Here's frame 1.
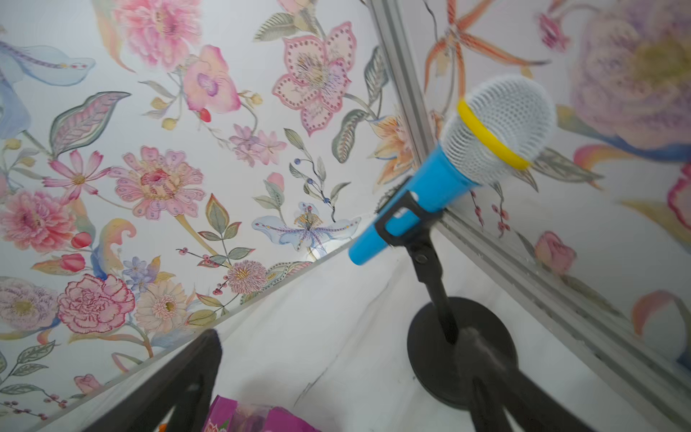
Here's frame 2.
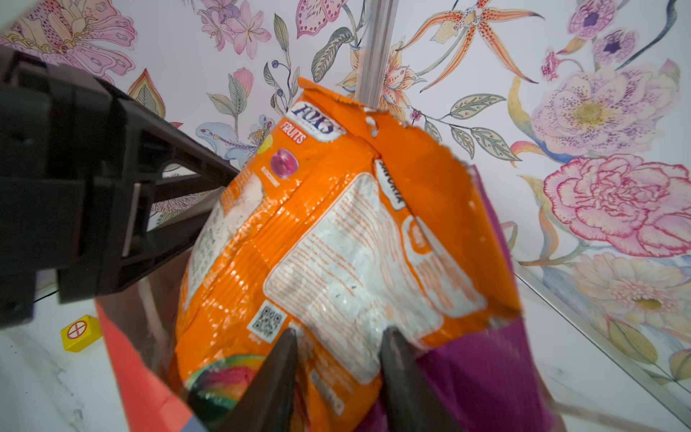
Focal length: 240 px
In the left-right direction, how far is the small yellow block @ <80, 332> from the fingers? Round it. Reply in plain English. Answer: Should be 33cm to the left.
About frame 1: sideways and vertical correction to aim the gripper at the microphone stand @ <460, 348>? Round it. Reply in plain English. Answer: 5cm to the right and 0cm down in the gripper's frame.
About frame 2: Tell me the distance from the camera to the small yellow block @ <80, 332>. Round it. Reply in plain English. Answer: Roughly 31cm.
